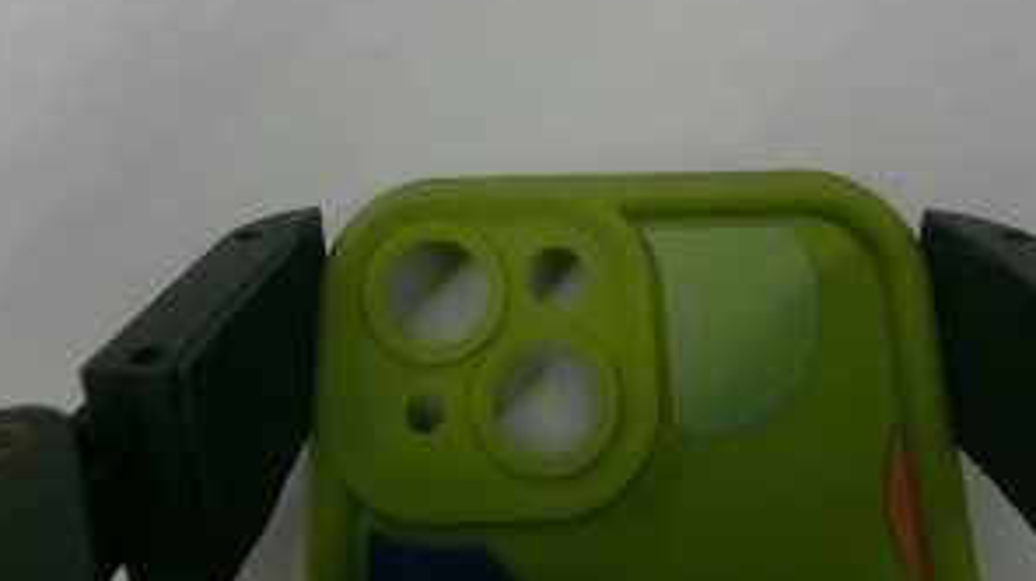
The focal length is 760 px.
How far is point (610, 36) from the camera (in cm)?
11.9
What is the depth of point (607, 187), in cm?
8.6
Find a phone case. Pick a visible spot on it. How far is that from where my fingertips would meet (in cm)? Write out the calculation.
Where the fingertips would meet: pixel (619, 250), depth ≈ 11.4 cm
Phone case: pixel (631, 435), depth ≈ 8.1 cm
Forward = object depth - fingertip depth = 8.1 - 11.4 = -3.3 cm
Right of the fingertips ≈ -0.1 cm
Down from the fingertips ≈ 1.8 cm
Total distance = sqrt(forward^2 + right^2 + down^2) = sqrt((-3.3)^2 + (-0.1)^2 + 1.8^2) = 3.8 cm
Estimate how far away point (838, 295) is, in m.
0.085
